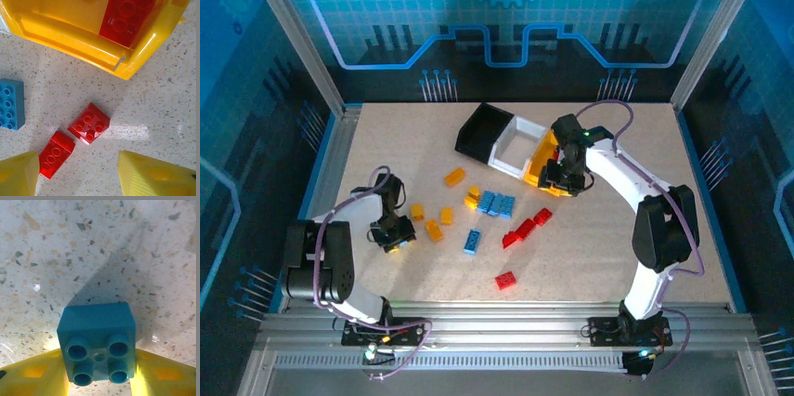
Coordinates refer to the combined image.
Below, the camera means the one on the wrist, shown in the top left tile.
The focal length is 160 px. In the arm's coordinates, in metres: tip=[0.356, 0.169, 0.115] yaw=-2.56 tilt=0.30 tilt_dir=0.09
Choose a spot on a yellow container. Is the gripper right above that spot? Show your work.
Yellow container: at (67, 38)
Going straight down, the gripper lands at: (100, 102)
Error right in the picture ≈ -0.025 m
Error up in the picture ≈ 0.068 m
Picture right, in the arm's axes = (cos(yaw), sin(yaw)) = (cos(-2.56), sin(-2.56)) = (-0.836, -0.549)
Picture up, in the arm's axes = (-sin(yaw), cos(yaw)) = (0.549, -0.836)
Move = error right × picture right + error up × picture up = -0.025 × (-0.836, -0.549) + 0.068 × (0.549, -0.836) = (0.058, -0.043) m
Goal = tip + move = (0.356, 0.169) + (0.058, -0.043) = (0.414, 0.126) m
Length of the move = √(0.058² + (-0.043)²) = 0.072 m
Lined up (within 0.02 m)? 0.072 ≥ 0.02, so no
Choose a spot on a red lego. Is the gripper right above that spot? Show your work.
Red lego: at (124, 18)
Going straight down, the gripper lands at: (100, 102)
Error right in the picture ≈ 0.019 m
Error up in the picture ≈ 0.084 m
Picture right, in the arm's axes = (cos(yaw), sin(yaw)) = (cos(-2.56), sin(-2.56)) = (-0.836, -0.549)
Picture up, in the arm's axes = (-sin(yaw), cos(yaw)) = (0.549, -0.836)
Move = error right × picture right + error up × picture up = 0.019 × (-0.836, -0.549) + 0.084 × (0.549, -0.836) = (0.030, -0.081) m
Goal = tip + move = (0.356, 0.169) + (0.030, -0.081) = (0.386, 0.088) m
Length of the move = √(0.030² + (-0.081)²) = 0.086 m
Lined up (within 0.02 m)? 0.086 ≥ 0.02, so no
